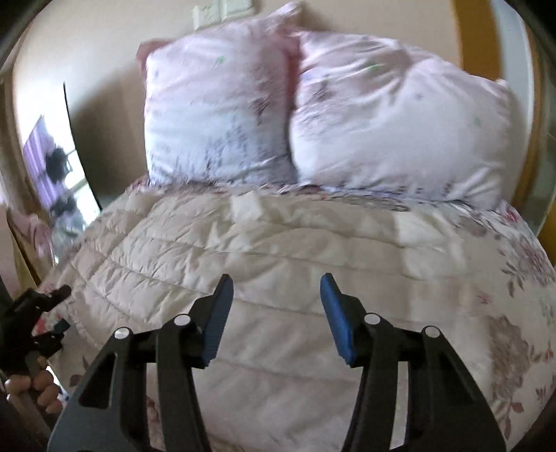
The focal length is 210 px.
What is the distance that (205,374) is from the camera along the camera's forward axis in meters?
0.153

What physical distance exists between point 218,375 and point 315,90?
458mm

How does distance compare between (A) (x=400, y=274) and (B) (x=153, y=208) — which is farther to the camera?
(B) (x=153, y=208)

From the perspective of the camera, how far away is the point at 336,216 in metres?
0.318

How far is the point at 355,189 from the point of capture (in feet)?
1.228

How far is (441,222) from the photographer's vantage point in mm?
300

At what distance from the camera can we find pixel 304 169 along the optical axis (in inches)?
15.97

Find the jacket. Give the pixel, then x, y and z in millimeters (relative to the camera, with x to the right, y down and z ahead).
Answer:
(243, 250), at (-45, 30, 276)

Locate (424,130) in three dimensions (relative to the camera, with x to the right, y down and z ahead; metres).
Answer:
(0.259, -0.171, 0.283)

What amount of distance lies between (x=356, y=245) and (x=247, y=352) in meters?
0.187

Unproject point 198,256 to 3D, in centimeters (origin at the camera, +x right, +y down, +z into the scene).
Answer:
(-10.8, 3.9, 27.5)

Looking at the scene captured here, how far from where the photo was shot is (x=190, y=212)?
36.5cm

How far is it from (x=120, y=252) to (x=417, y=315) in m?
0.455

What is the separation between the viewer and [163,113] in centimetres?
41.6

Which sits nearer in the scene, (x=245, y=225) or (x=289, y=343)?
(x=289, y=343)

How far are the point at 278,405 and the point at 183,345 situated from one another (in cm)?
12.3

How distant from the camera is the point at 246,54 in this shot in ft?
1.058

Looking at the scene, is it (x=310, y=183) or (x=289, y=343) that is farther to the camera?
(x=310, y=183)
